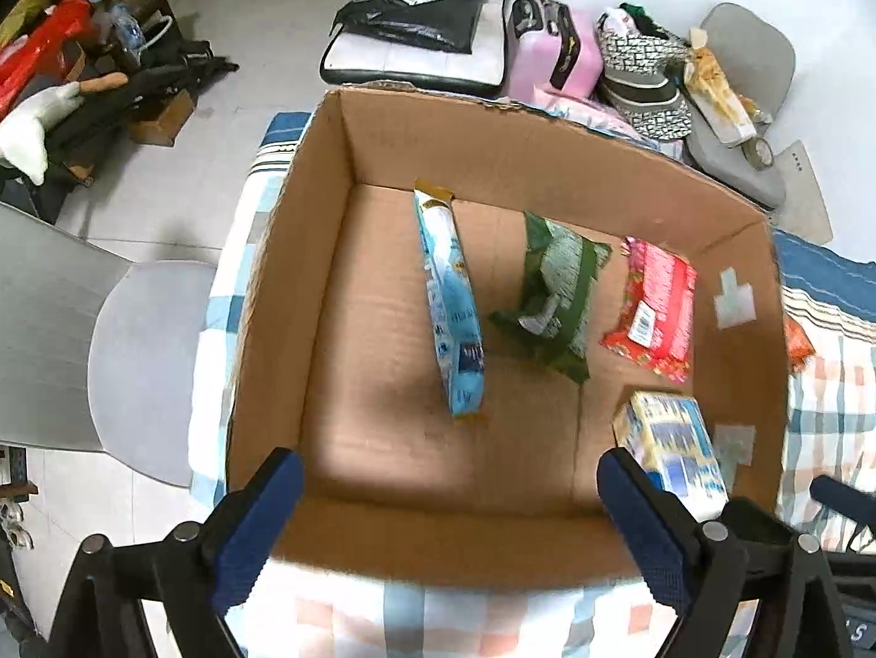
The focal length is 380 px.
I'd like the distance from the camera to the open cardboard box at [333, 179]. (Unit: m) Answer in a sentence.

The open cardboard box at [333, 179] sits 0.232 m from the camera.

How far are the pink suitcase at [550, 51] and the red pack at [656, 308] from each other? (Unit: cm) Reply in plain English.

Straight-line distance, the pink suitcase at [550, 51] to the red pack at [656, 308]: 81.7 cm.

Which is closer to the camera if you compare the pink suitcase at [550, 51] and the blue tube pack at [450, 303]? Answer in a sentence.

Between the pink suitcase at [550, 51] and the blue tube pack at [450, 303], the one that comes first in depth is the blue tube pack.

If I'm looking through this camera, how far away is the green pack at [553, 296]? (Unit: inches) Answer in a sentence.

From the viewpoint of this photo, the green pack at [553, 296] is 9.5 in away.

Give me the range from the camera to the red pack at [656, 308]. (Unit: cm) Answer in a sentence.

Relative to the camera, the red pack at [656, 308] sits at a depth of 26.9 cm.

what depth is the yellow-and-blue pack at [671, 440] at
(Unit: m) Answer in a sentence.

From the lens, the yellow-and-blue pack at [671, 440] is about 0.219 m away.

